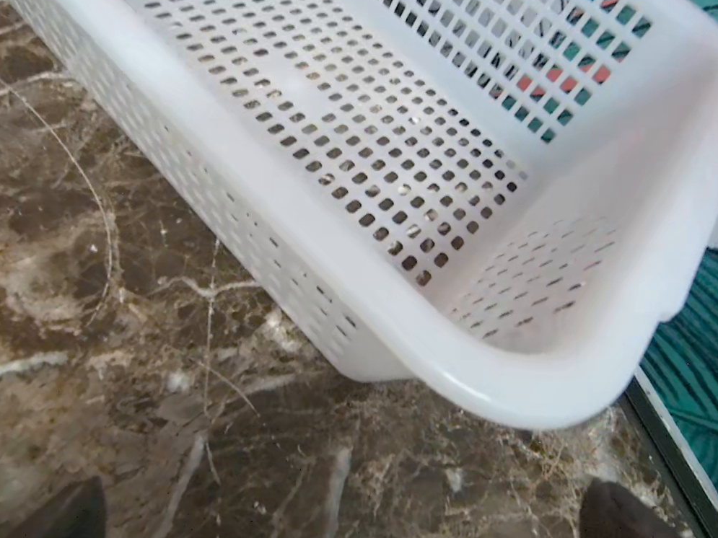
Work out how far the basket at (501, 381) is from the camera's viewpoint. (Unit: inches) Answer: 4.1 inches.
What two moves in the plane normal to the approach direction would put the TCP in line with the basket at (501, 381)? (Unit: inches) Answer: 1.4 inches to the right, 0.5 inches up.
